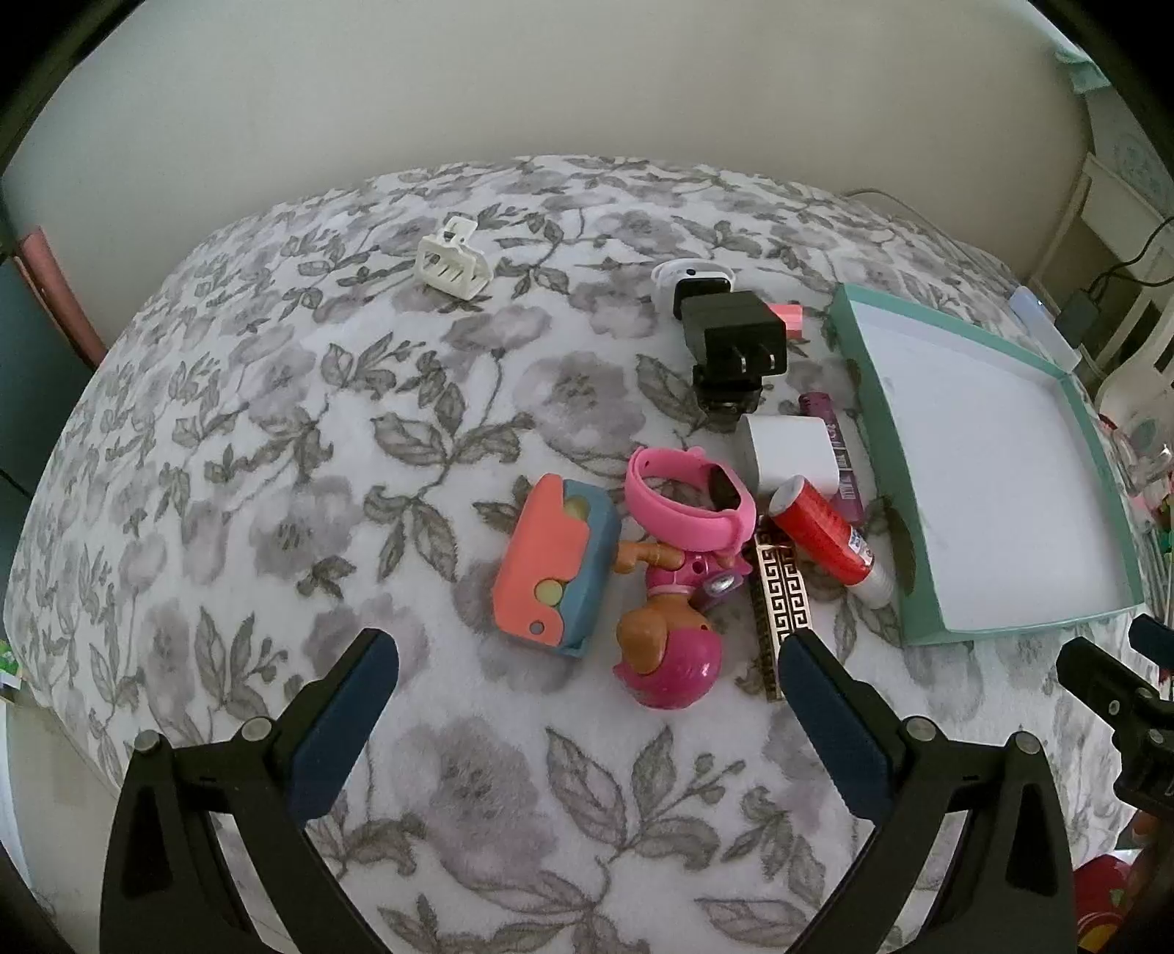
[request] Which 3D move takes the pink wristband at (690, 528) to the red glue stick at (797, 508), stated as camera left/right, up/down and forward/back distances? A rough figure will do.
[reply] 45 mm to the right; 7 mm up; 3 mm forward
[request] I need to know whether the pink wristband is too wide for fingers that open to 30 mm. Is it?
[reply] yep
